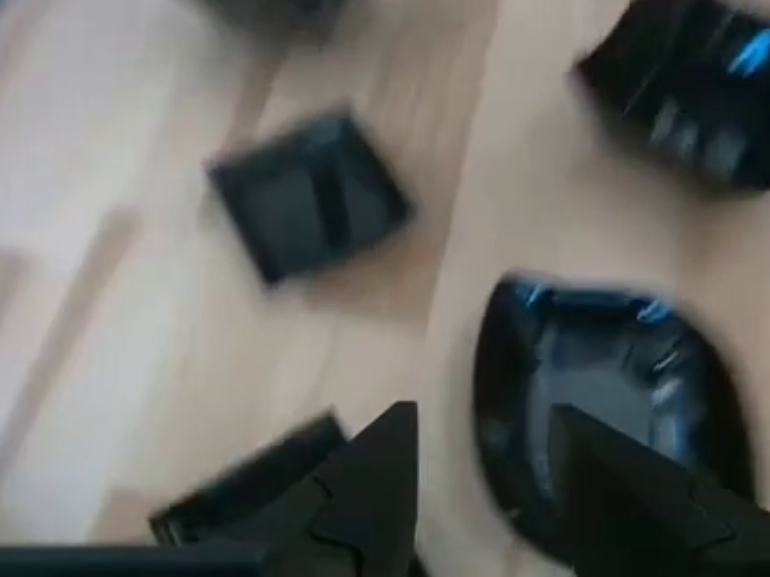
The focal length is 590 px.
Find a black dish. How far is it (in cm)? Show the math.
Pixel: (574, 344)
Edge pixels: (477, 440), (721, 358)
Apparent size = sqrt((721 - 477)**2 + (440 - 358)**2) = 257 px
True size ~ 8.2 cm
Distance from the camera = focal length * true size / apparent size = 590 * 8.2 / 257 = 18.8 cm
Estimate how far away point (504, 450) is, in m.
0.176
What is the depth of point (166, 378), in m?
0.203
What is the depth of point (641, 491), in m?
0.071
